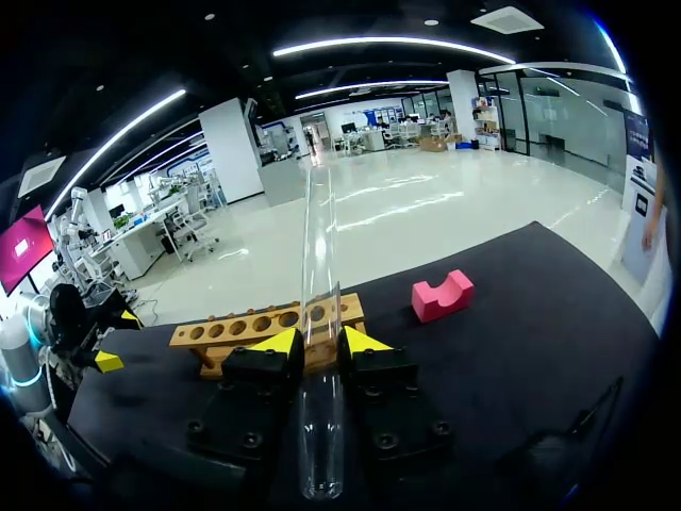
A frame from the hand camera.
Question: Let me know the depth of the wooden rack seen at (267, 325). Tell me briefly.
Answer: The camera is 0.23 metres from the wooden rack seen at (267, 325).

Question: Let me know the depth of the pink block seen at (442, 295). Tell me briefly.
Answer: The camera is 0.27 metres from the pink block seen at (442, 295).

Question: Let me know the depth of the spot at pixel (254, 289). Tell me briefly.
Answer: The camera is 1.84 metres from the spot at pixel (254, 289).

